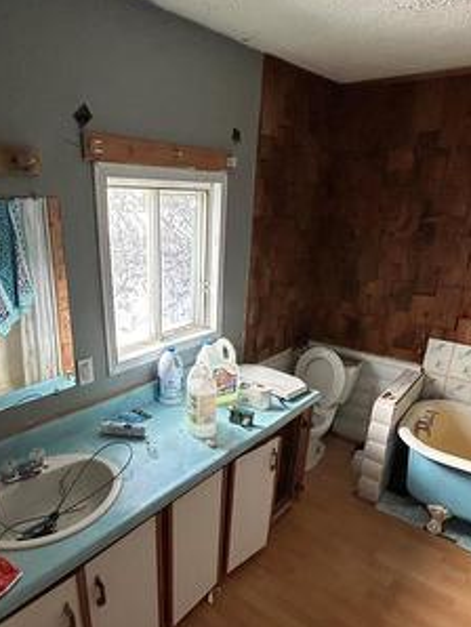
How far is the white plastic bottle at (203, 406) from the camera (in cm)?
162.0
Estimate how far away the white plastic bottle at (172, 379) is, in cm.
186.4
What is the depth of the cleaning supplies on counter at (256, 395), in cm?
191.8
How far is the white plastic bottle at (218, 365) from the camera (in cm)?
192.2
